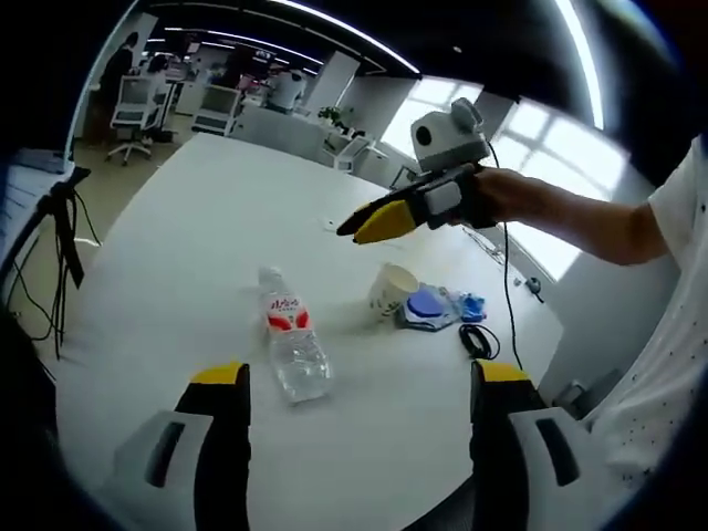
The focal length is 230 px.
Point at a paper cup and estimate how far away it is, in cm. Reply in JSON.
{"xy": [392, 291], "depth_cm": 34.9}
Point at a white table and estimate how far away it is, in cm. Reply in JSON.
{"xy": [166, 254], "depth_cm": 25.4}
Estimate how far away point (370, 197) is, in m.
0.955
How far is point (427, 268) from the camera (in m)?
0.672
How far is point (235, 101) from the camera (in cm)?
171.3
